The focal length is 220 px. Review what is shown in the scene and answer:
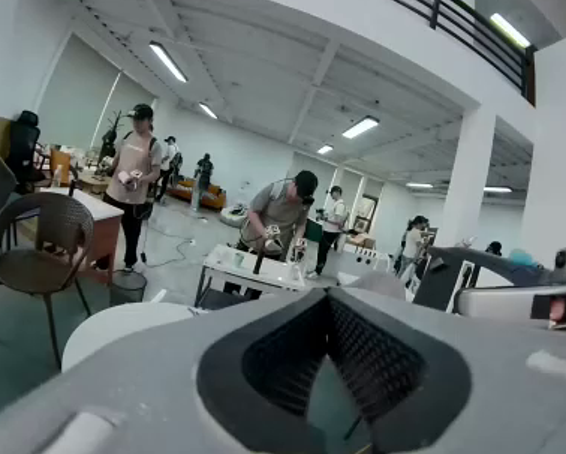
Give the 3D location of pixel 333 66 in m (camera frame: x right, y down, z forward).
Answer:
(0.508, -1.783, 2.082)

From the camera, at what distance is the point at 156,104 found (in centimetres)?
463.0

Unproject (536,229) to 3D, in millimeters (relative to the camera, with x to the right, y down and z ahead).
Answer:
(2451, 184, 1427)

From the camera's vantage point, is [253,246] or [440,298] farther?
[253,246]

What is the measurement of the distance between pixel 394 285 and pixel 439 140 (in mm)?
2558

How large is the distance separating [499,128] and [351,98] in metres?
1.896

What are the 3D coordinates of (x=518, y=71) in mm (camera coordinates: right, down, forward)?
(2831, -1783, 1395)

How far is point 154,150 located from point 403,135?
356.5cm

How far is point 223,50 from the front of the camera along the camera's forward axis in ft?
7.925

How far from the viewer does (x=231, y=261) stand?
1.656 meters

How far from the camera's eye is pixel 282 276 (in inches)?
66.33

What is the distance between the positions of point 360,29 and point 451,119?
1.893 m

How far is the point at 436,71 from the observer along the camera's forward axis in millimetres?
1275

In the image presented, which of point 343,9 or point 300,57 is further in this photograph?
point 300,57

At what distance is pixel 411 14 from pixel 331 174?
3575 mm

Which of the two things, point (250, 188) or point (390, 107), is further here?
point (250, 188)

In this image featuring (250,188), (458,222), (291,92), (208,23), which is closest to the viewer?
(458,222)

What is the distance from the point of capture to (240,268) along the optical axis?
1.604 m

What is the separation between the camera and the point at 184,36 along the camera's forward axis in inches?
89.94

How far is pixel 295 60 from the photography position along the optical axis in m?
2.262

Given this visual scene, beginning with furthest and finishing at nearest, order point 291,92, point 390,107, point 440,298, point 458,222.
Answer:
point 291,92, point 390,107, point 458,222, point 440,298

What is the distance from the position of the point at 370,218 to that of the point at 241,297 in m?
3.502

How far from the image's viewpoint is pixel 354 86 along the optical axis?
92.27 inches
